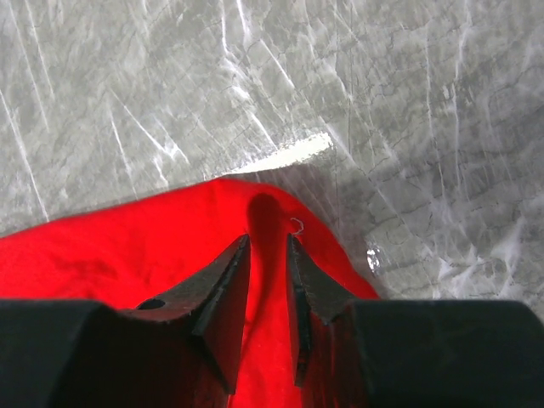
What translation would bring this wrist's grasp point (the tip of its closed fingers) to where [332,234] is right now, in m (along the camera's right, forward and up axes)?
(0.032, 0.016, 0.003)

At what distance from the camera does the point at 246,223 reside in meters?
0.180

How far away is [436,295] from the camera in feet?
0.499

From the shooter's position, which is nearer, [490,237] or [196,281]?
[196,281]

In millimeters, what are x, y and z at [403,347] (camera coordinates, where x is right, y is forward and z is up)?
(12, 31, -14)

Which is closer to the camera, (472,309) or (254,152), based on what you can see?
(472,309)

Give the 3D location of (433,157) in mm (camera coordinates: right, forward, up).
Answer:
(63, 136, 18)

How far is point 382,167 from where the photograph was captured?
145 millimetres

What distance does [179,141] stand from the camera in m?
0.189

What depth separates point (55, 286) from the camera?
282 mm

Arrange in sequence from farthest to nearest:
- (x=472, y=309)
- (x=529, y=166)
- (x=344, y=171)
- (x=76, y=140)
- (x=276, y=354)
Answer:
1. (x=76, y=140)
2. (x=276, y=354)
3. (x=344, y=171)
4. (x=529, y=166)
5. (x=472, y=309)

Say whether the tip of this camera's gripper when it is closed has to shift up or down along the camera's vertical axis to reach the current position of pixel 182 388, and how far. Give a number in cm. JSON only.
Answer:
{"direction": "down", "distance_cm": 1.8}

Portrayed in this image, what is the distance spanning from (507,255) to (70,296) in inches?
12.07

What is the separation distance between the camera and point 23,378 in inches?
1.17

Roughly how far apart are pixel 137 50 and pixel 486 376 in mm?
207

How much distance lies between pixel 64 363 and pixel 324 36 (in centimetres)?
14.3

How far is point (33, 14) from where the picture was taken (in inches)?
8.24

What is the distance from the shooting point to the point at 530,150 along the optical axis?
0.396 feet

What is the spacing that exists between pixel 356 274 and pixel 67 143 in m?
0.214

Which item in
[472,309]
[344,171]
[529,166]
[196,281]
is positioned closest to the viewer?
[472,309]

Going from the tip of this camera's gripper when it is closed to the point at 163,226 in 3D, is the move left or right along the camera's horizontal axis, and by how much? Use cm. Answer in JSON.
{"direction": "left", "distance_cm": 6.7}

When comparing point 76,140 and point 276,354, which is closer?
point 276,354

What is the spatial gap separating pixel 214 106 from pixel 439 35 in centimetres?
10.6

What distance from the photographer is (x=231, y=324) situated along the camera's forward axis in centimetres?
11.2

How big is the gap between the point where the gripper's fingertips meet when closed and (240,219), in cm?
3.7

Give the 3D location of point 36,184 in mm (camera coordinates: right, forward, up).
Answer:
(-194, 265, 15)

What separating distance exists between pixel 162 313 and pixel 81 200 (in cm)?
21.9
